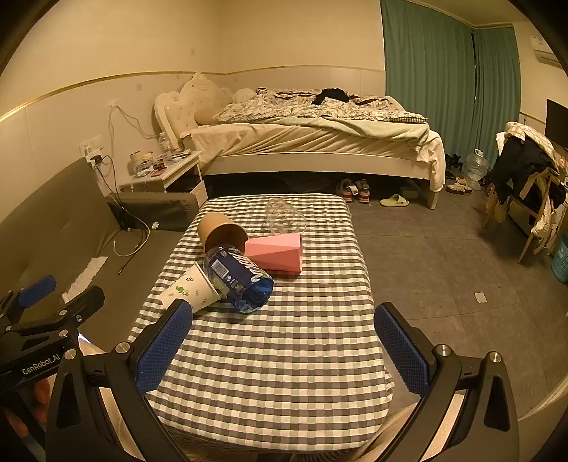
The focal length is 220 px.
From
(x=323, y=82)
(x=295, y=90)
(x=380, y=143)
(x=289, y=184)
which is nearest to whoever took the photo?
(x=380, y=143)

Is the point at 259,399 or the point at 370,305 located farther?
the point at 370,305

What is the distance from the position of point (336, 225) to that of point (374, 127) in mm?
1099

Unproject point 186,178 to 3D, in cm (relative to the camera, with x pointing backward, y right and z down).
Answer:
(-135.8, -66.5, -41.2)

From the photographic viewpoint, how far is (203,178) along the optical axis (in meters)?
1.70

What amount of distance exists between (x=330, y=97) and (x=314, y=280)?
1948mm

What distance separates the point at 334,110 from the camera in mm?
1332

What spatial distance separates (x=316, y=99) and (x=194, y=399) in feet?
6.75

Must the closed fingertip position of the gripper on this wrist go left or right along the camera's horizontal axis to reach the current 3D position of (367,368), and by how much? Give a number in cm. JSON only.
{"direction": "right", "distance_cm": 10.8}

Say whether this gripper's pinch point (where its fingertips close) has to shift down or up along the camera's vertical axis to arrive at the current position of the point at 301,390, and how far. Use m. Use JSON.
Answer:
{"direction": "down", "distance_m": 0.149}

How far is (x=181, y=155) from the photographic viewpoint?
1.22 m

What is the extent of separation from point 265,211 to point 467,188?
2.29 m

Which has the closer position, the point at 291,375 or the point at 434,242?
the point at 291,375

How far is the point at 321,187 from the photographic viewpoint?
1734 mm

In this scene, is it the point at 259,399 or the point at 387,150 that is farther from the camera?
the point at 387,150

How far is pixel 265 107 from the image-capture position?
1.43 m

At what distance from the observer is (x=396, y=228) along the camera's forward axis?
1288mm

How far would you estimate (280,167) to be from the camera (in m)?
1.45

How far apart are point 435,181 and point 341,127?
0.79 metres

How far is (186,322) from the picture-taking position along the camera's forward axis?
0.10m

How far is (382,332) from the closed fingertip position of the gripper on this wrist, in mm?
61

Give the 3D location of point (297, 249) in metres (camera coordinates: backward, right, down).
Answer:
(-0.345, 0.022, 0.017)

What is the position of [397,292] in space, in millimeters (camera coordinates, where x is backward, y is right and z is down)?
(-911, 535, 252)

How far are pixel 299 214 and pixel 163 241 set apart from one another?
2.039 feet

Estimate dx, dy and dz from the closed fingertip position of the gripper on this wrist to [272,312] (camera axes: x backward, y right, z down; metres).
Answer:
(-0.191, -0.018, 0.075)

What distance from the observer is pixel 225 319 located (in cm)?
31.2

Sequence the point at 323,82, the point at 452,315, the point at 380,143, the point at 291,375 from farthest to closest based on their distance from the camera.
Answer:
the point at 323,82 > the point at 380,143 > the point at 452,315 > the point at 291,375
